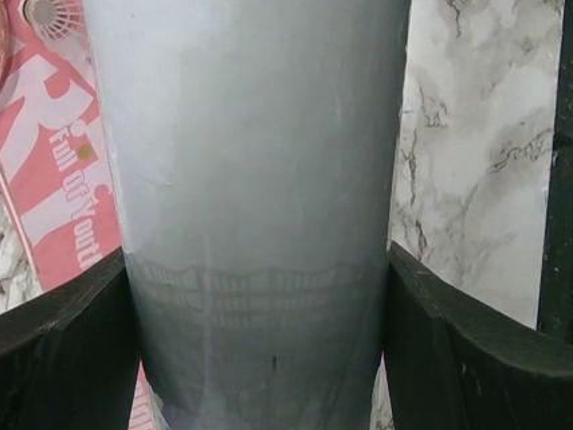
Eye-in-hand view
Which of these two is further from the camera: the spot at pixel (541, 269), the spot at pixel (219, 191)? the spot at pixel (541, 269)
Let me know the depth of the spot at pixel (134, 215). Answer in cm. approximately 9.9 centimetres
Camera-to-spot at pixel (553, 50) range, in cm? approximately 31.2 centimetres
Which would the camera see as farther away: the spot at pixel (120, 429) or the spot at pixel (446, 415)? the spot at pixel (120, 429)
What depth does the camera see the spot at pixel (252, 4) at, in cm? approximately 7.6 centimetres
